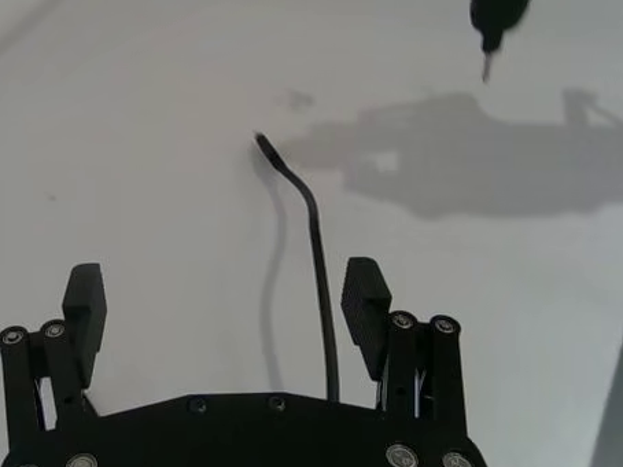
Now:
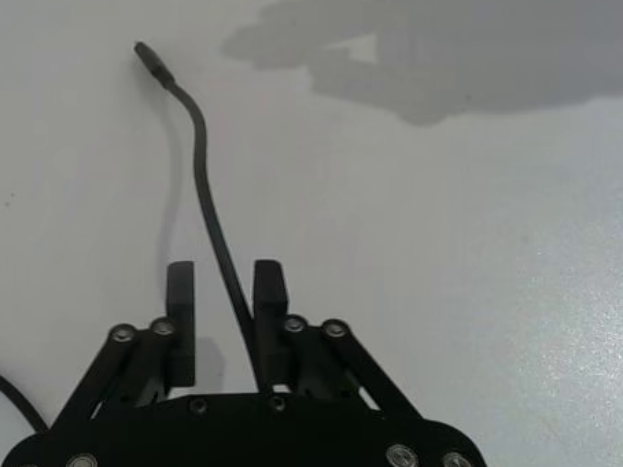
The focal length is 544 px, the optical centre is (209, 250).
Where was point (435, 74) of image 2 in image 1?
[442, 185]
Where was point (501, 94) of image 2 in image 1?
[493, 204]
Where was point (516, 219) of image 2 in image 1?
[497, 297]
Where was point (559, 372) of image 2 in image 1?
[524, 420]
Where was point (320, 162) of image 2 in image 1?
[343, 240]
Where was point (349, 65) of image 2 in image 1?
[374, 171]
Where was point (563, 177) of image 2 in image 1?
[538, 270]
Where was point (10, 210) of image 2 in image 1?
[91, 251]
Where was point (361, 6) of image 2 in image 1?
[388, 130]
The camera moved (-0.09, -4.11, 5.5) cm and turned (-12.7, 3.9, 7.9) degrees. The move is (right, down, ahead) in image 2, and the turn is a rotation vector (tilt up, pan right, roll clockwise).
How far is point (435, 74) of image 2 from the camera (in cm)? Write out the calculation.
Same point in image 1: (442, 185)
Lens distortion: small
Corrected for the turn = (442, 185) rotated by (12.7, -3.9, -7.9) degrees = (392, 30)
Shift in y = 30 − 74 = -44 px
Pixels from centre = 30 − 250 = -220 px
Depth = (focal length × move down − pixels from centre × move ahead) ÷ shift = (544 × (-4.11) − (-220) × 5.5) ÷ (-44) = (-2235.84 − (-1210)) ÷ (-44) = -1025.84 ÷ (-44) = 23.3 cm
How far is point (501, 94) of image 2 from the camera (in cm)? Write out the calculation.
Same point in image 1: (493, 204)
Lens distortion: small
Corrected for the turn = (493, 204) rotated by (12.7, -3.9, -7.9) degrees = (443, 44)
Shift in x = 443 − 501 = -58 px
Pixels from centre = 443 − 209 = 234 px
Depth = (focal length × move right − pixels from centre × move ahead) ÷ shift = (544 × (-0.09) − 234 × 5.5) ÷ (-58) = (-48.96 − 1287) ÷ (-58) = -1335.96 ÷ (-58) = 23.0 cm
